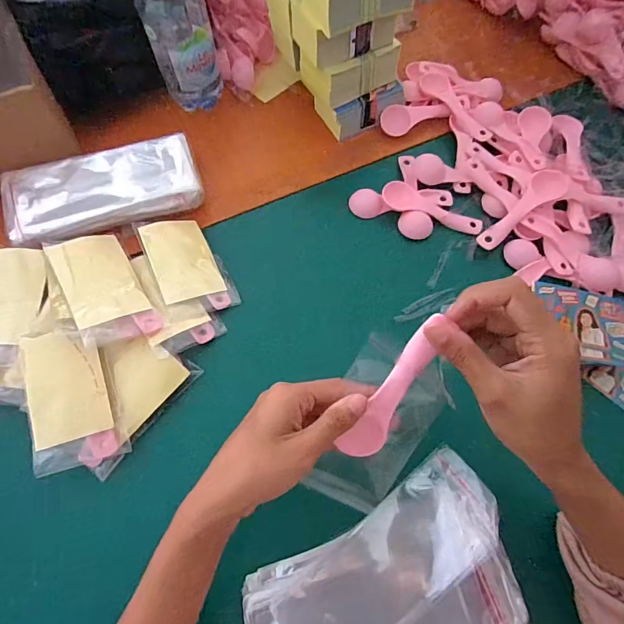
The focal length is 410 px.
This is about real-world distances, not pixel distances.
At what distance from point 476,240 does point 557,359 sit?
0.815 ft

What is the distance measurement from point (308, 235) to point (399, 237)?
0.322ft

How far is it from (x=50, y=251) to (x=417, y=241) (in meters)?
0.357

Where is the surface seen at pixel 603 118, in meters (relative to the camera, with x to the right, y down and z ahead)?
(0.363, -0.240, 0.514)

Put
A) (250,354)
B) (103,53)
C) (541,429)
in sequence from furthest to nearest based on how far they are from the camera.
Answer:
(103,53) → (250,354) → (541,429)

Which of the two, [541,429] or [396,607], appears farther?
[396,607]

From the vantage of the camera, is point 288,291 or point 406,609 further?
point 288,291

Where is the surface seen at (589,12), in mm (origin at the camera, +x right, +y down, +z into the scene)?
(338, -363, 501)

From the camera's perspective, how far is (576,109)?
51.6 centimetres

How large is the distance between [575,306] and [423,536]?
249 mm

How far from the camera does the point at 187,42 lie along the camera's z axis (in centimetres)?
41.6

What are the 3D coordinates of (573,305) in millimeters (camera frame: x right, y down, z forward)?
(245, -7, 388)

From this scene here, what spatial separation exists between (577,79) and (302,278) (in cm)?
45.6

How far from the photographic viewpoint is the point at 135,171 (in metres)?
0.437

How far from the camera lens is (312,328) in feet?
1.368

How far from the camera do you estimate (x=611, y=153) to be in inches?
19.53

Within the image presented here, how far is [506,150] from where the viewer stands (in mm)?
476

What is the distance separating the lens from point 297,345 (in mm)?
412

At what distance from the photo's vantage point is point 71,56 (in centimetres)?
44.0

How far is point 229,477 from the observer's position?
0.789 ft

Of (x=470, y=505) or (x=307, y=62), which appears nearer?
(x=470, y=505)

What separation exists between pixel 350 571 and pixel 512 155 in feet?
1.483

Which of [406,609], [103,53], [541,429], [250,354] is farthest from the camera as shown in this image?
[103,53]
